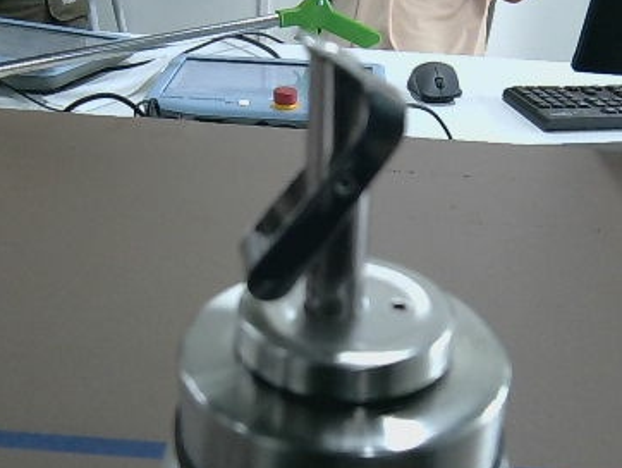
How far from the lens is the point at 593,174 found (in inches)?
24.98

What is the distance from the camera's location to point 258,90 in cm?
101.7

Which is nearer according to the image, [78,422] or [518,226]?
[78,422]

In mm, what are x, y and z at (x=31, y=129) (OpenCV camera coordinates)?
(-227, -84, 654)

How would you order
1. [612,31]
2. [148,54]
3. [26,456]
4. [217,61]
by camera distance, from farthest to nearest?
[148,54] → [217,61] → [612,31] → [26,456]

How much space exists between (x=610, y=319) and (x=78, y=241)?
0.320 metres

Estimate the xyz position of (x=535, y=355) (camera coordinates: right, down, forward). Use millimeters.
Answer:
(116, 63, 409)

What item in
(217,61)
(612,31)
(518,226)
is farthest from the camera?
(217,61)

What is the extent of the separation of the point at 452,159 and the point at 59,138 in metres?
0.317

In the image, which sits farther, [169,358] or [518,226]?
[518,226]

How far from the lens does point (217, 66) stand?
1.108m

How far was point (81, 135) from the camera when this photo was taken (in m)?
0.652

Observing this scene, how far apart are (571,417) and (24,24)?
112.2 centimetres

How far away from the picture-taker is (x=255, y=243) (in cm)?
11.4

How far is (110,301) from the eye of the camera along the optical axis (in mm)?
434

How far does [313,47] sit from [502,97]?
1.084m

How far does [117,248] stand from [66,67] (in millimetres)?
652

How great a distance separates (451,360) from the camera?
11.7cm

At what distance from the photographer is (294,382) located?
110mm

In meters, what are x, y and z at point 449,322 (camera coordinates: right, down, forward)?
(0.021, 0.013, 0.117)

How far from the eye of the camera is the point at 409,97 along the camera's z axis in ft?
3.676

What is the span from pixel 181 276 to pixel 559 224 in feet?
0.865

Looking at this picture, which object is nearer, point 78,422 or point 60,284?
point 78,422
